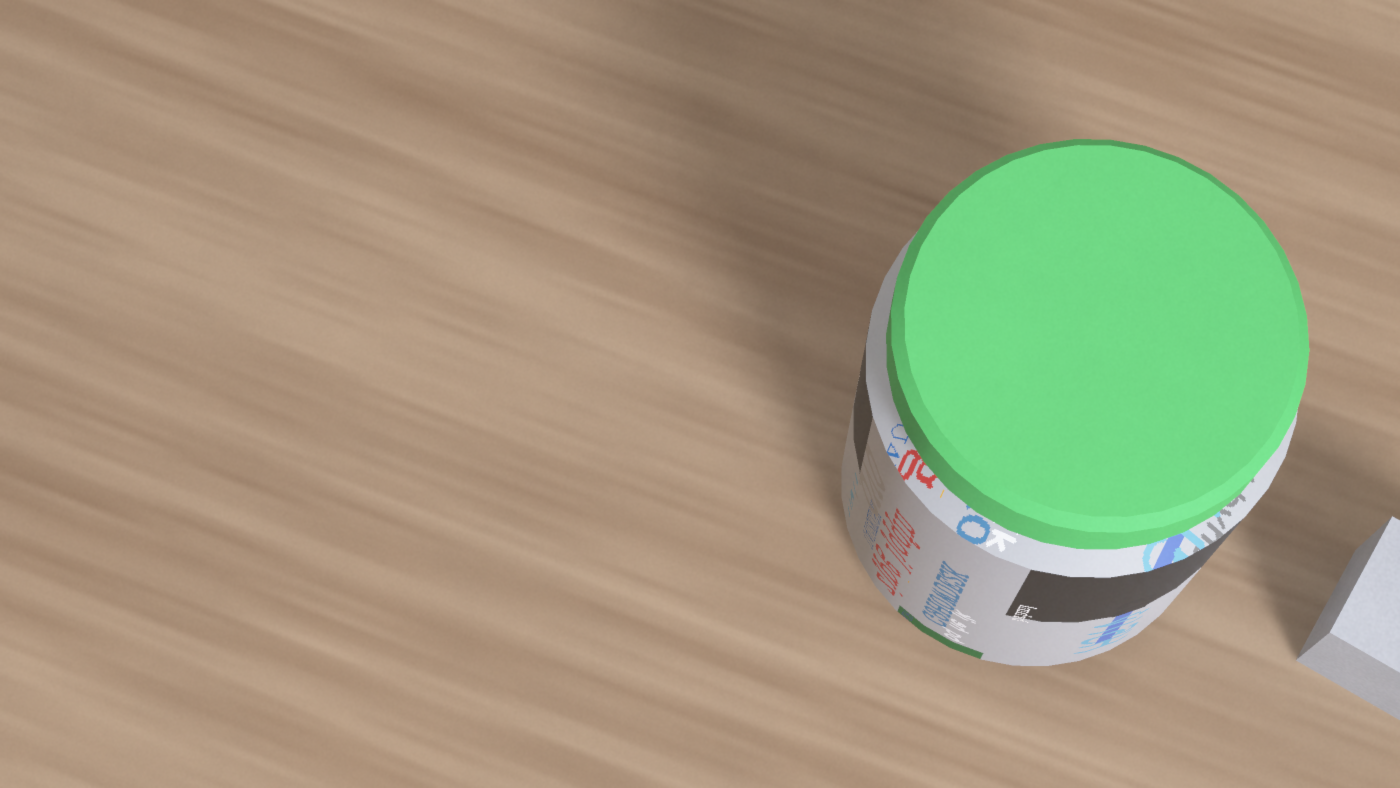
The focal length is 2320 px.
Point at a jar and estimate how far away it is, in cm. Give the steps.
Location: (1069, 399)
Endpoints: (896, 260), (1227, 536)
Apparent size = √((1227 - 896)² + (536 - 260)²) = 431 px
Real size ≈ 7.1 cm
Distance from the camera = focal length × real size / apparent size = 2320 × 7.1 / 431 = 38.2 cm
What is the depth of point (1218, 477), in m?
0.36
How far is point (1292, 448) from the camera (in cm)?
46.8
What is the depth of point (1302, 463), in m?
0.47
